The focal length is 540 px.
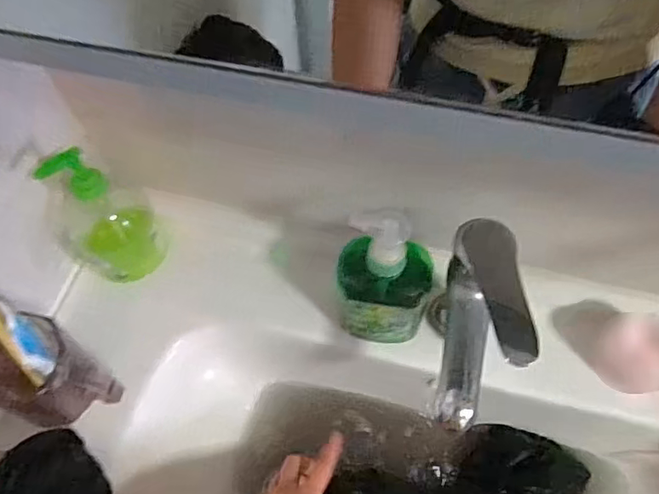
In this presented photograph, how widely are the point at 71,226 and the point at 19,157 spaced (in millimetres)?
94

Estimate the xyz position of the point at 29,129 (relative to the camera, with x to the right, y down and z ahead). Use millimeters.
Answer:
(-262, -102, 471)

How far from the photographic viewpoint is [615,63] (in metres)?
0.574

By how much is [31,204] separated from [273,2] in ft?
2.174

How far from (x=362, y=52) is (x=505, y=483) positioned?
45.4 centimetres

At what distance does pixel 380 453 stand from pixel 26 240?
16.03 inches

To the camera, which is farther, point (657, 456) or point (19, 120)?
point (657, 456)

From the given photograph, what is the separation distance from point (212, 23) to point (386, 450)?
534 millimetres

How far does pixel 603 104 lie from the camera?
58.8 cm

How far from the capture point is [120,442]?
0.505 metres

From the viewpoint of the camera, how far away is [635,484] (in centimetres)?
52.4

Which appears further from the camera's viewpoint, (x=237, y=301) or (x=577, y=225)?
(x=237, y=301)

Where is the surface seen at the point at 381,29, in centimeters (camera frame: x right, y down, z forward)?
(5.2, -22.0, 54.6)

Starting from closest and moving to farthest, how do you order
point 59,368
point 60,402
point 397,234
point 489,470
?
point 397,234 < point 59,368 < point 60,402 < point 489,470

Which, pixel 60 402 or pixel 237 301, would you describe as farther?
pixel 237 301

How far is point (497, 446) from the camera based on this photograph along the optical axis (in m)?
0.558

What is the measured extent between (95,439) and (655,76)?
0.680m

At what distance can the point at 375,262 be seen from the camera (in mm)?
428

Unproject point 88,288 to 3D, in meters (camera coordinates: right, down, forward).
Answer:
(-0.253, 0.043, 0.566)

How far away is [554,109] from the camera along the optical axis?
587 millimetres

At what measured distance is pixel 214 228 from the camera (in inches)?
23.43

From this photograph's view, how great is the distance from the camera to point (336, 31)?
0.547 m

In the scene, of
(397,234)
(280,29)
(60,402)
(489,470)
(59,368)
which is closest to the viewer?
(397,234)
